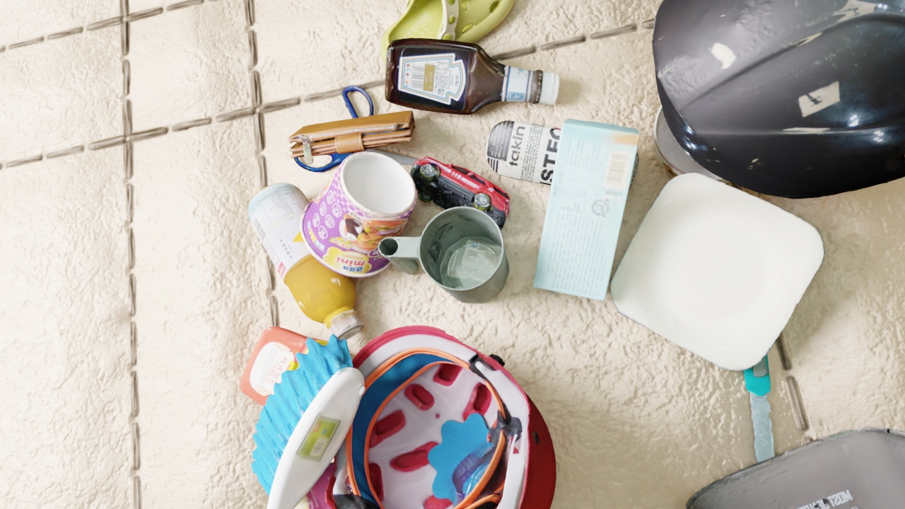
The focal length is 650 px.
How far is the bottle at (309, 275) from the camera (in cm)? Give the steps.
Opposite edges: (265, 187), (350, 337)
Physical span ≈ 19.1 cm
Span in pixels = √((350 - 265)² + (337 - 187)²) = 172 px
Depth = focal length · physical span / span in pixels = 650 · 19.1 / 172 = 72.2 cm
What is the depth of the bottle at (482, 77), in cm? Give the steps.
Opposite edges: (385, 69), (559, 87)
Physical span ≈ 19.9 cm
Span in pixels = √((559 - 385)² + (87 - 69)²) = 175 px
Depth = focal length · physical span / span in pixels = 650 · 19.9 / 175 = 73.9 cm
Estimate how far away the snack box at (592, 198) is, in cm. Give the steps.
Opposite edges: (602, 123), (570, 294)
Physical span ≈ 17.6 cm
Span in pixels = √((602 - 570)² + (294 - 123)²) = 174 px
Depth = focal length · physical span / span in pixels = 650 · 17.6 / 174 = 65.7 cm
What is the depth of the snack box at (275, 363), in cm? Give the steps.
Opposite edges: (294, 331), (246, 395)
Physical span ≈ 8.5 cm
Span in pixels = √((294 - 246)² + (395 - 331)²) = 80 px
Depth = focal length · physical span / span in pixels = 650 · 8.5 / 80 = 69.1 cm
